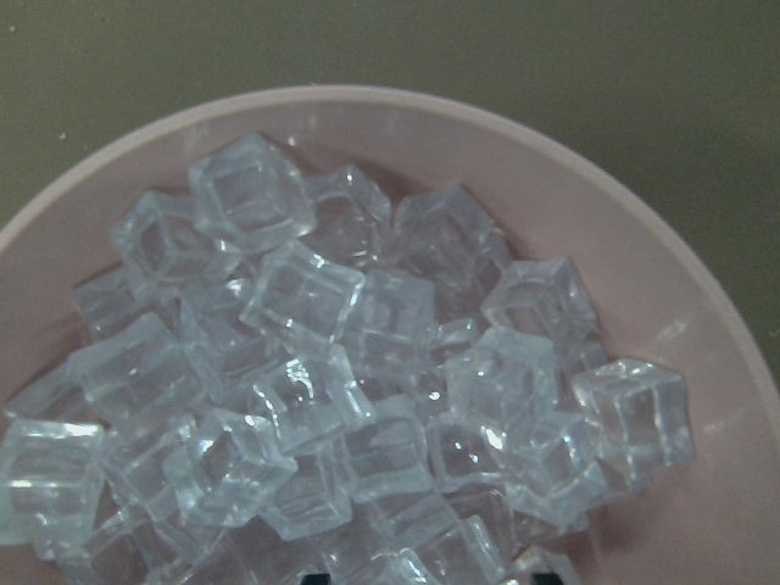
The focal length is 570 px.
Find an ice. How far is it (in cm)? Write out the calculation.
Position in the image: (252, 206)
Edges: (196, 221), (299, 173)
Size in pixels = √((299 − 196)² + (221 − 173)²) = 114 px
Physical size ≈ 2.9 cm
Depth = focal length × physical size / size in pixels = 570 × 2.9 / 114 = 14.5 cm
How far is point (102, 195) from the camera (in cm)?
13.3
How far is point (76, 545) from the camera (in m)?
0.155
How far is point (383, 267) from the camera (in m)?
0.155
